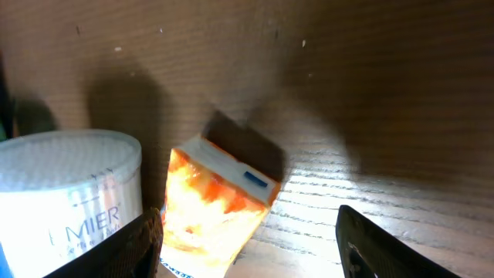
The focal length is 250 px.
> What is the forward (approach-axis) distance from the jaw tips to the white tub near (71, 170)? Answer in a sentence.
Projected onto the approach axis, the distance from the fingertips to the white tub comes to 0.03 m.
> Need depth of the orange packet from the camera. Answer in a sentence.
In camera coordinates, the orange packet has a depth of 0.11 m.
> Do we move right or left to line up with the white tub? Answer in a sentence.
In the photo, the white tub is found to the left of the gripper.
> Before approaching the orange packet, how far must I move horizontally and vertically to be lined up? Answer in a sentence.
Aiming the tool tip at the orange packet without moving forward requires 0.01 m left and 0.00 m up.
